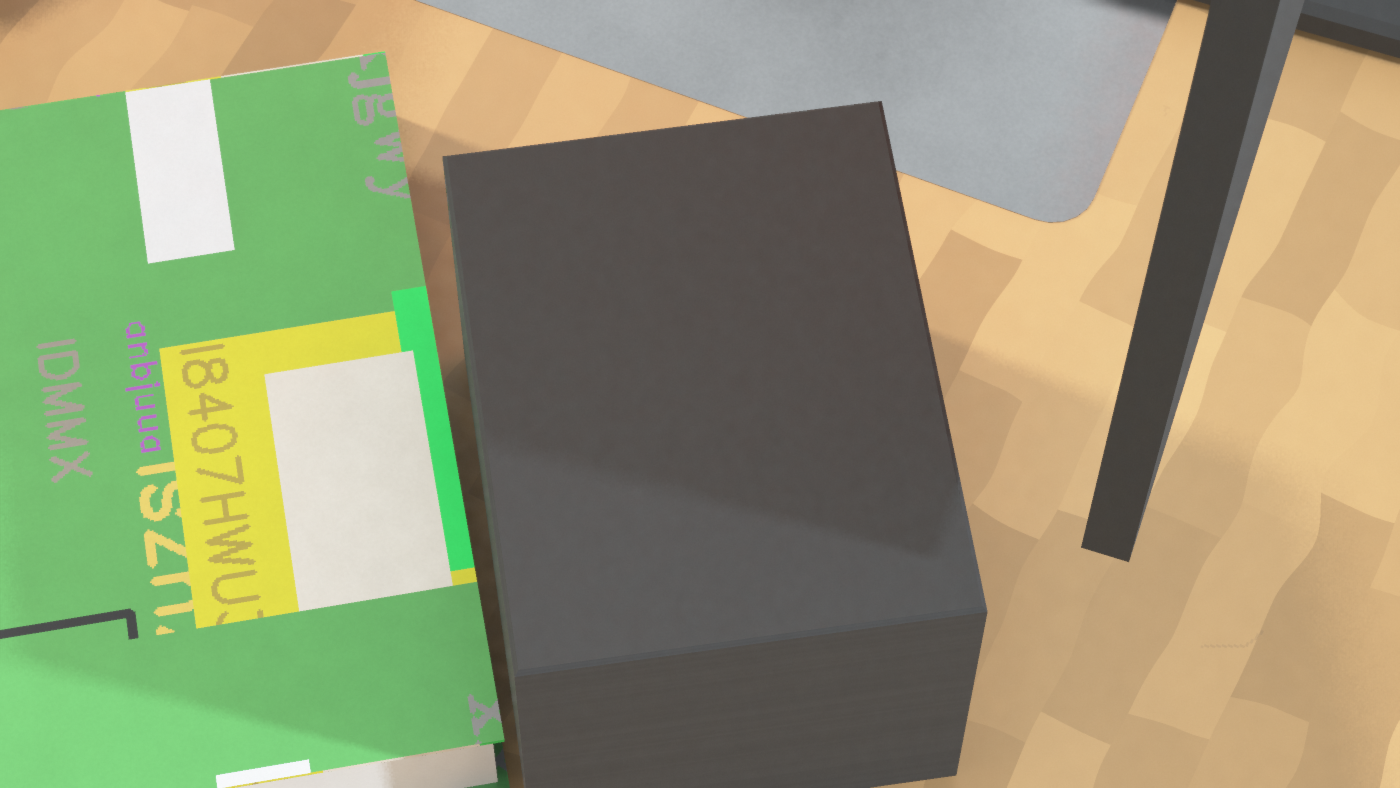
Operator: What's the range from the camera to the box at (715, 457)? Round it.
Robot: ~60 centimeters.
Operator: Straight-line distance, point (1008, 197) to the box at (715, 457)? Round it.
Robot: ~13 centimeters.
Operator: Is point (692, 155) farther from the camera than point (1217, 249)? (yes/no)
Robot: Yes.
